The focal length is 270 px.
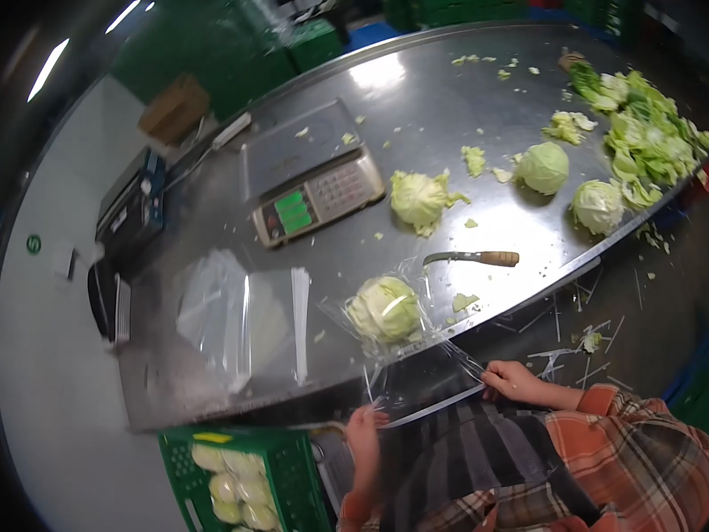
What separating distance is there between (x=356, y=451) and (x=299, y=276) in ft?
1.342

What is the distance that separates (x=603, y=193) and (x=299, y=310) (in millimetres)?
731

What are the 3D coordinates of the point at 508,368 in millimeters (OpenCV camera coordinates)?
(253, 171, 375)

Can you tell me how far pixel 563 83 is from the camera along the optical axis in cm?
59.5

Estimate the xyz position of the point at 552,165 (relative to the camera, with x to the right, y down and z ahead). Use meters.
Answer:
(0.410, -0.217, 0.432)

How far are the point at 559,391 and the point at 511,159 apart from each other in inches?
21.82

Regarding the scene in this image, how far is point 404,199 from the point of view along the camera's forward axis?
53.7 centimetres

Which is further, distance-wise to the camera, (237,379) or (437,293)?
(237,379)

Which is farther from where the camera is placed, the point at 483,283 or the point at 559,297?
the point at 559,297

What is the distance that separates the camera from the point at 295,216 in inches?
25.69

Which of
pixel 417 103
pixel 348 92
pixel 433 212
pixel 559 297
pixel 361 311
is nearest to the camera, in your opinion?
pixel 361 311

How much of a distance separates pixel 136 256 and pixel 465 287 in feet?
4.394

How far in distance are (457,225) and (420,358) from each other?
747 millimetres

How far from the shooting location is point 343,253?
630 mm

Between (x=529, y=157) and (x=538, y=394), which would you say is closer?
(x=538, y=394)

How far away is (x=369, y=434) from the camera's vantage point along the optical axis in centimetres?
40.7

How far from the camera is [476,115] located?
657 millimetres

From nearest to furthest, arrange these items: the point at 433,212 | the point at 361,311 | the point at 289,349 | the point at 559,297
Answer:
the point at 361,311, the point at 433,212, the point at 289,349, the point at 559,297

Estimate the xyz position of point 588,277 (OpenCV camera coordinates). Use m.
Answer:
(1.238, 0.058, 1.048)

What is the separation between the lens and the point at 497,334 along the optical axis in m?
1.142

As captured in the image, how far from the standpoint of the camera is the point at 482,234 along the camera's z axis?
0.546 meters

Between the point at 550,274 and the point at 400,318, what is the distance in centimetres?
34.5

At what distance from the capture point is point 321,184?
2.070 feet
